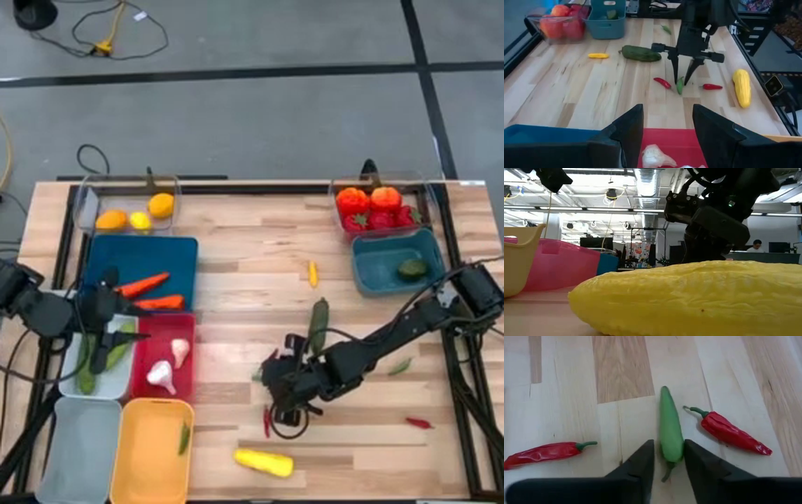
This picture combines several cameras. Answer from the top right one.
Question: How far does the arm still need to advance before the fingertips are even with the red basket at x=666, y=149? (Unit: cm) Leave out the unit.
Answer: 14.0

